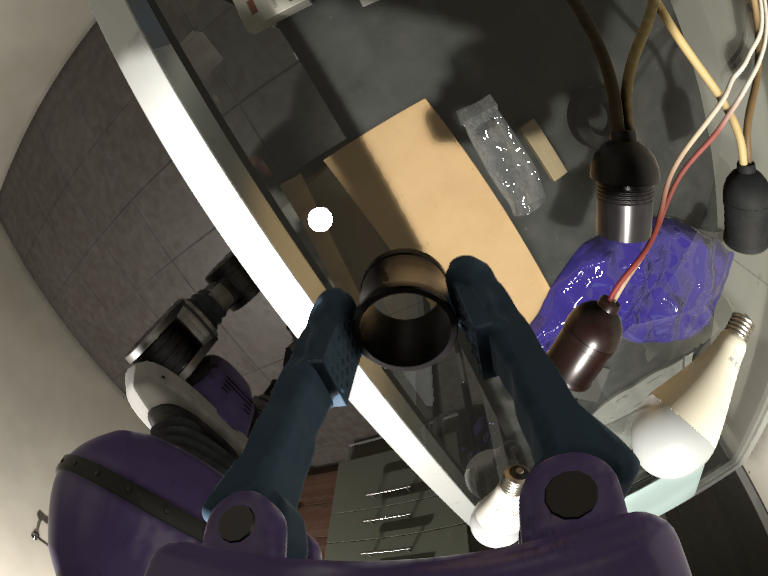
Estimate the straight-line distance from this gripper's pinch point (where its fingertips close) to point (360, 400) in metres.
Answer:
0.13

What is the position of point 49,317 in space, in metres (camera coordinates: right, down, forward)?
(-1.922, 0.169, 1.353)

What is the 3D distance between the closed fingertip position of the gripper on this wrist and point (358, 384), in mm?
115

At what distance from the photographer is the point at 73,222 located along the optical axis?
1132 millimetres

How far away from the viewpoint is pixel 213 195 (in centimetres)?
17.0

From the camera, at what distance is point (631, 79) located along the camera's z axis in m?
0.11

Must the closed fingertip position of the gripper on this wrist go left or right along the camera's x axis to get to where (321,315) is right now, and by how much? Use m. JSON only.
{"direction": "left", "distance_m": 0.031}

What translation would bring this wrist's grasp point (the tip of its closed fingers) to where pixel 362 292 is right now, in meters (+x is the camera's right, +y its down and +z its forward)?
(-0.016, -0.005, -0.007)

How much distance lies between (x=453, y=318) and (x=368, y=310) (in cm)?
4.0

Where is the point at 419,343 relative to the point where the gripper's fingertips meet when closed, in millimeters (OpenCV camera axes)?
(6, 15, 3)

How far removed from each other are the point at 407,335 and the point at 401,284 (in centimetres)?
3.9

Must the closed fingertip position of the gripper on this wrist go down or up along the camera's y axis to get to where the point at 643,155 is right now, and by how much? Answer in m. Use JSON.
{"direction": "up", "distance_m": 0.066}

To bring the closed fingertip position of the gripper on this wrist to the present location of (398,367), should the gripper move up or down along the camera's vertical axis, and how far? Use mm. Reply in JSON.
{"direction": "down", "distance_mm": 23}

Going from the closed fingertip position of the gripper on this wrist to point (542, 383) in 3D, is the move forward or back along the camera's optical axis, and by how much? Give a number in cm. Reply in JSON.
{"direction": "back", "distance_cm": 6.5}

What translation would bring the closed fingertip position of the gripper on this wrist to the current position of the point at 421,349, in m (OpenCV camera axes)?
(0.006, 0.017, -0.001)

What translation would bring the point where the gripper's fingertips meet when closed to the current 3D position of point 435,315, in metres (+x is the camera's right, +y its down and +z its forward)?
(0.013, 0.004, 0.010)

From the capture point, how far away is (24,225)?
113.8 centimetres

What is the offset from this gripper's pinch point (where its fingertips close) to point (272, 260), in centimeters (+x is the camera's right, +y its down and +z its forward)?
(-7.0, -2.2, 5.3)

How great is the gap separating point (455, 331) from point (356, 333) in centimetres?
3.4

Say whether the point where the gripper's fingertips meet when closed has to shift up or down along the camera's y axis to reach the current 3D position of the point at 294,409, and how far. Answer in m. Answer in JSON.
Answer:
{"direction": "down", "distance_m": 0.027}
